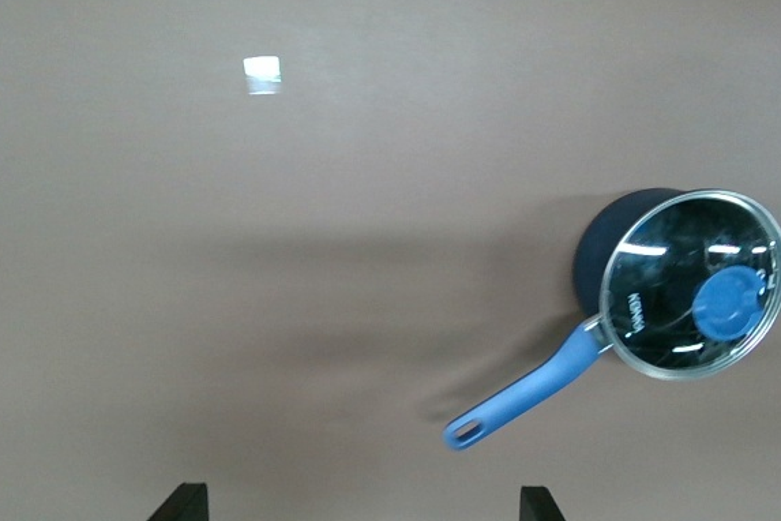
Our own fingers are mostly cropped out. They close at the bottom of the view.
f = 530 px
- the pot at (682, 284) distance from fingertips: 378 millimetres.
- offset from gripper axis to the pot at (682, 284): Right: 247 millimetres and up: 48 millimetres.
